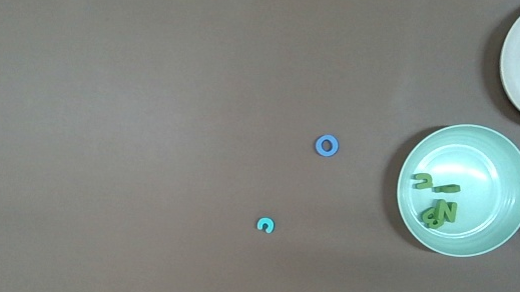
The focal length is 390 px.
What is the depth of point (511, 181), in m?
0.579
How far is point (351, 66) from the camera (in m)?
0.594
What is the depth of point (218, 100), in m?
0.602
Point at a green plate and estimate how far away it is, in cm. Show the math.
Position in the image: (473, 156)
Opposite edges: (464, 125), (464, 256)
Span in pixels = 256 - 125 = 131 px
Actual span: about 19.7 cm
Depth = focal length * actual span / span in pixels = 390 * 19.7 / 131 = 58.6 cm
